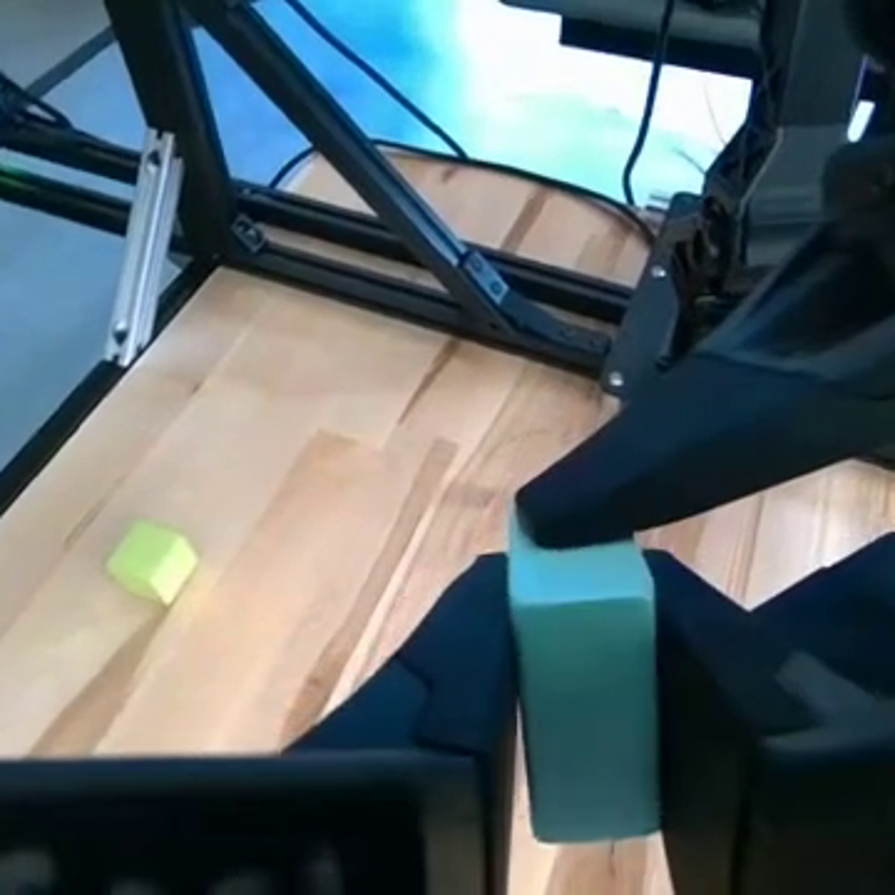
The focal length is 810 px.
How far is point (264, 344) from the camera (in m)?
0.552
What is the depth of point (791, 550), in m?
0.468
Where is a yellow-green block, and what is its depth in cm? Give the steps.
Position in the image: (155, 555)
Edge pixels: (123, 541), (185, 582)
Size in pixels = √((185 - 123)² + (582 - 541)²) = 74 px
Physical size ≈ 3.9 cm
Distance = focal length · physical size / size in pixels = 810 · 3.9 / 74 = 42.7 cm
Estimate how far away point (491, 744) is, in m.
0.065
